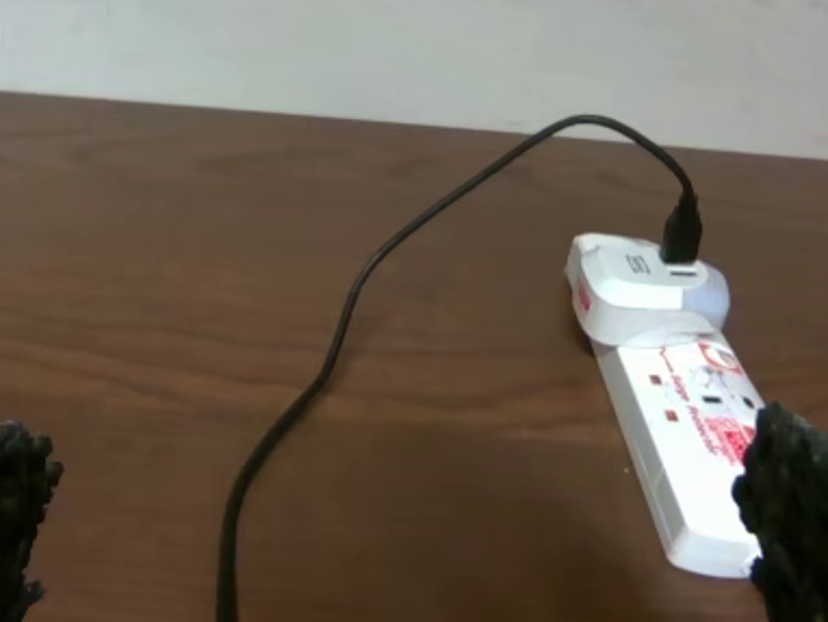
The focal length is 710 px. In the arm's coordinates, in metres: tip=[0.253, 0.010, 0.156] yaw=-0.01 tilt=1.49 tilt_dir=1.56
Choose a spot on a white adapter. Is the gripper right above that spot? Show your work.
White adapter: pixel (651, 306)
Spot straight below the gripper: below the picture
Gap right in the picture ≈ 0.130 m
Gap up in the picture ≈ 0.201 m
Picture right, in the arm's axes = (cos(yaw), sin(yaw)) = (cos(-0.01), sin(-0.01)) = (1.000, -0.010)
Picture up, in the arm's axes = (-sin(yaw), cos(yaw)) = (0.010, 1.000)
Move = gap right * picture right + gap up * picture up = 0.130 * (1.000, -0.010) + 0.201 * (0.010, 1.000) = (0.132, 0.200) m
New position = tip + move = (0.253, 0.010) + (0.132, 0.200) = (0.385, 0.210) m
Distance to move = sqrt(0.132^2 + 0.200^2) = 0.240 m
Lined up (within 0.02 m)? 0.240 >= 0.02, so no
